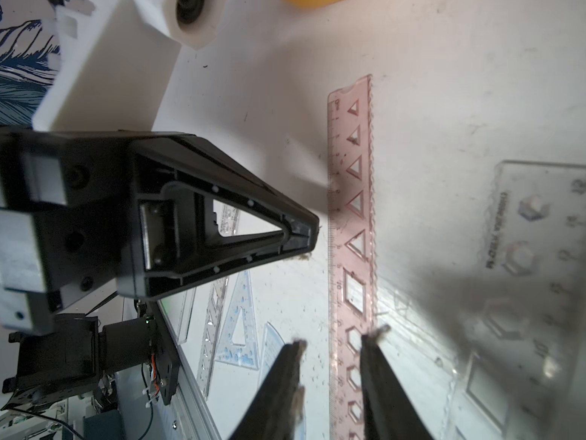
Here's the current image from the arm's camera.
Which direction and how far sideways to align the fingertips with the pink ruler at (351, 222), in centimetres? Right 1.3 cm.
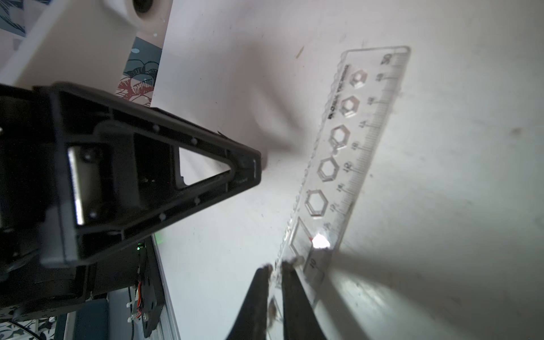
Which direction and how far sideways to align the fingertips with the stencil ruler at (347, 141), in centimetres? Right 3.5 cm.
